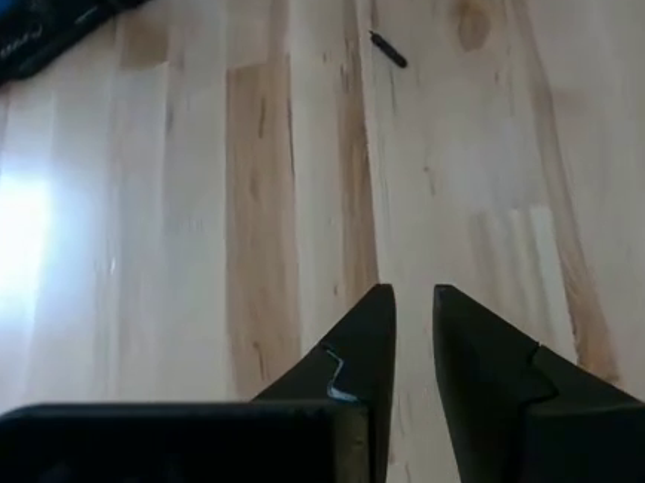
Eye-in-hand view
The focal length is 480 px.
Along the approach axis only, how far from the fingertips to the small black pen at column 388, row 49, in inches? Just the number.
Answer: 7.7
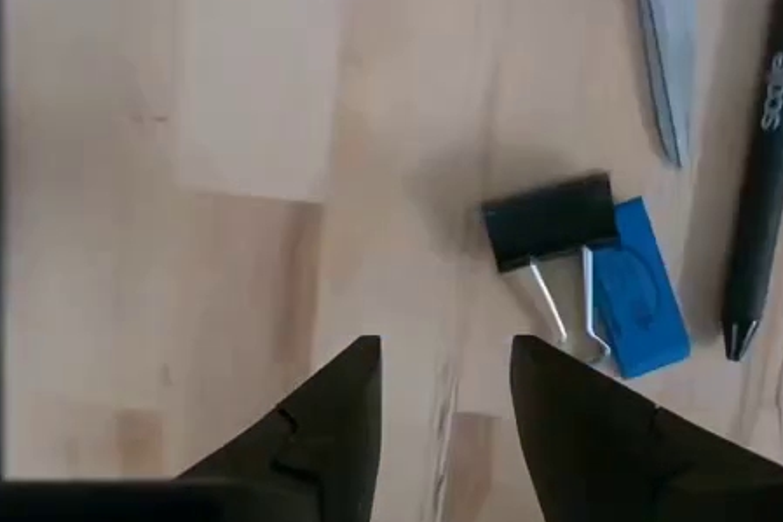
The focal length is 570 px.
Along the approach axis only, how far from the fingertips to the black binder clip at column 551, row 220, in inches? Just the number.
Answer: 1.7
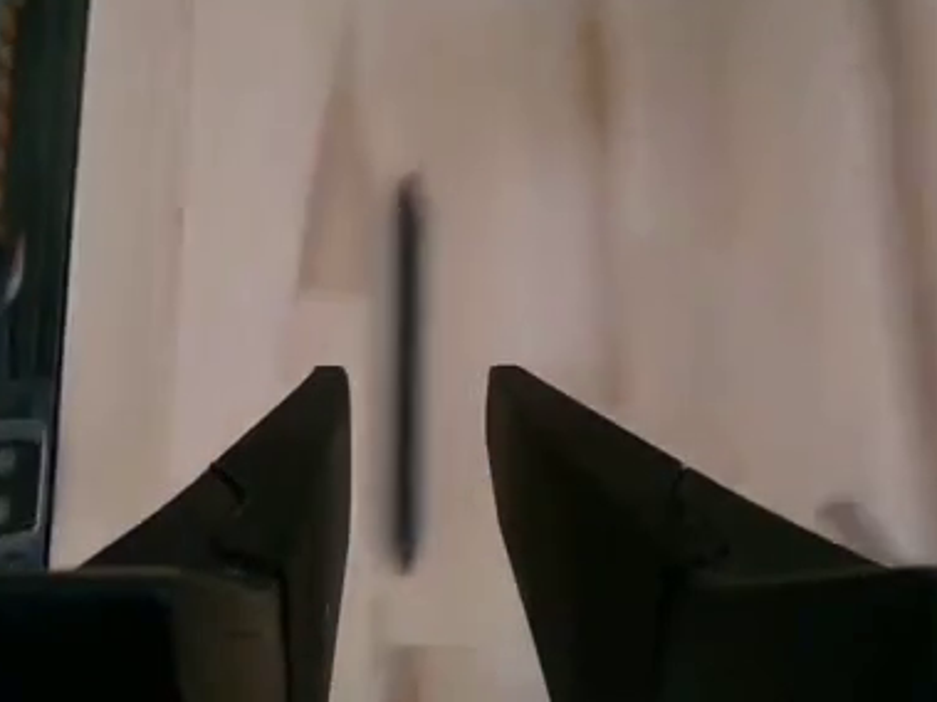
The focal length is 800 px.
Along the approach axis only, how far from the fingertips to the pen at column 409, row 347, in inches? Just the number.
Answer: 7.2
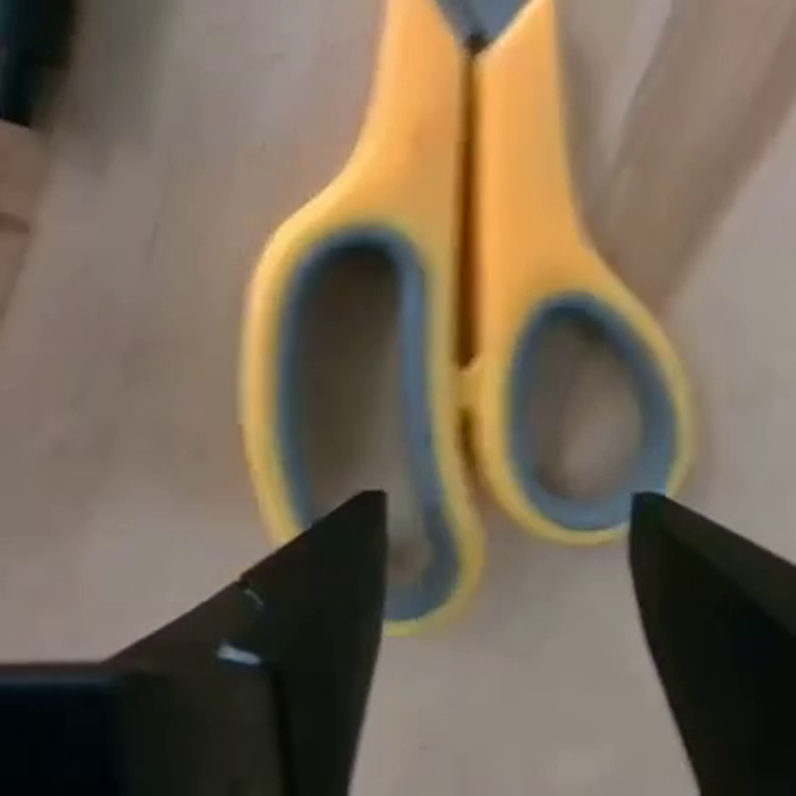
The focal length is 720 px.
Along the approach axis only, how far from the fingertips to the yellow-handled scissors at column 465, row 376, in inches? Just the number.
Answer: 0.6
